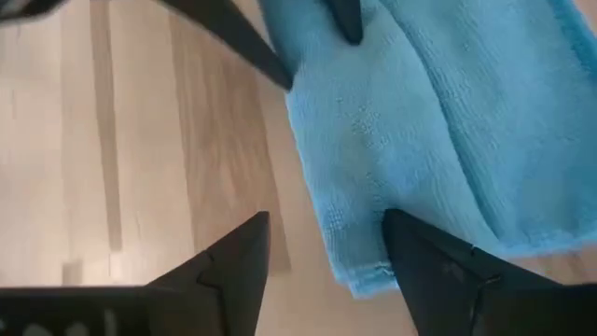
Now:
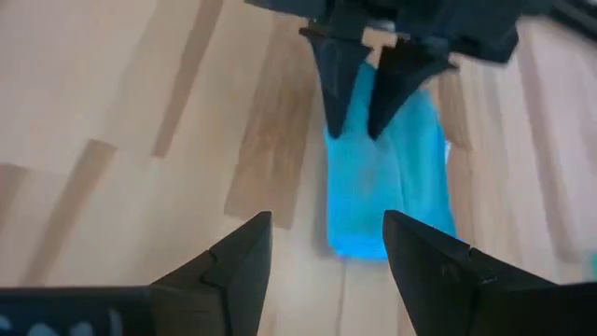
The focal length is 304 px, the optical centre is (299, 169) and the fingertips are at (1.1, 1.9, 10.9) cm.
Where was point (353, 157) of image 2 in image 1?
[324, 101]
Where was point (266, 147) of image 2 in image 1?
[215, 162]
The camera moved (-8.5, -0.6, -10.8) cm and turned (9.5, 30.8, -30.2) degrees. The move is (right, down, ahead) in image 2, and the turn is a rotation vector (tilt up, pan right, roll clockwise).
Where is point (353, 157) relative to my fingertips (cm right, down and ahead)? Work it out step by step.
In image 1: (324, 101)
Lens distortion: small
Without the rotation = (324, 101) rotated by (-9.5, -30.8, 30.2) degrees = (180, 126)
Shift in x = 180 - 353 = -173 px
Pixels from centre = 180 - 299 = -119 px
Depth = (focal length × move right - pixels from centre × move ahead) / shift = (304 × (-8.5) - (-119) × (-10.8)) / (-173) = (-2584 - 1285.2) / (-173) = -3869.2 / (-173) = 22.4 cm
Right of the camera = (x - centre x) × depth / focal length = (353 - 299) × 22.4 / 304 = 4.0 cm
Down from the camera = (y - centre y) × depth / focal length = (157 - 169) × 22.4 / 304 = -0.9 cm
From the fingertips = (right, down, depth) - fingertips = (4.0, -0.9, 22.4) - (1.1, 1.9, 10.9) = (2.9, -2.8, 11.5) cm
Between the fingers? no
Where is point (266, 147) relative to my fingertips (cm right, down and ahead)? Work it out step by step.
In image 1: (215, 162)
Lens distortion: small
Without the rotation = (215, 162) rotated by (-9.5, -30.8, 30.2) degrees = (1, 108)
Shift in x = 1 - 266 = -265 px
Pixels from centre = 1 - 299 = -298 px
Depth = (focal length × move right - pixels from centre × move ahead) / shift = (304 × (-8.5) - (-298) × (-10.8)) / (-265) = (-2584 - 3218.4) / (-265) = -5802.4 / (-265) = 21.9 cm
Right of the camera = (x - centre x) × depth / focal length = (266 - 299) × 21.9 / 304 = -2.4 cm
Down from the camera = (y - centre y) × depth / focal length = (147 - 169) × 21.9 / 304 = -1.6 cm
From the fingertips = (right, down, depth) - fingertips = (-2.4, -1.6, 21.9) - (1.1, 1.9, 10.9) = (-3.5, -3.5, 11.0) cm
Between the fingers? no
